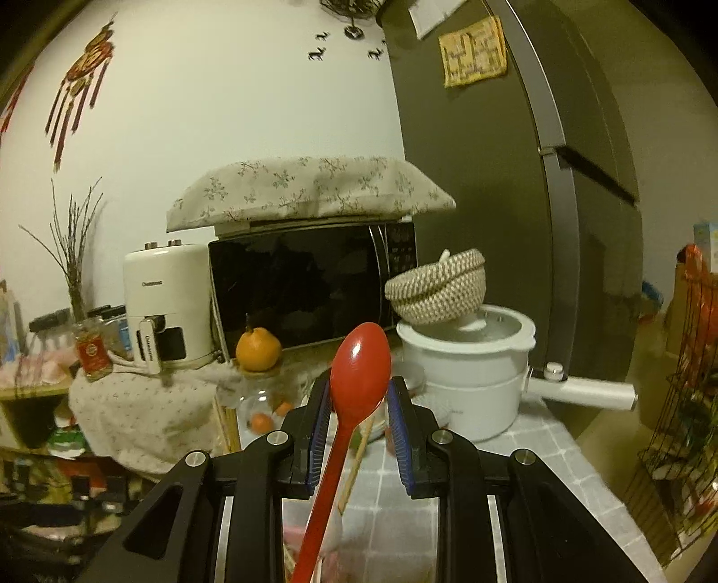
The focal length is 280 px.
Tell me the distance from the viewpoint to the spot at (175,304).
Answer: 504mm
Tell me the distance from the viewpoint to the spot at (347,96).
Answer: 768mm
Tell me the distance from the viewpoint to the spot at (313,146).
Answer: 775mm
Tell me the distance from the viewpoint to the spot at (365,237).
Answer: 563mm
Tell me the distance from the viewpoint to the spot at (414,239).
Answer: 604mm
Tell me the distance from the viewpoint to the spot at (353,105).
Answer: 784mm
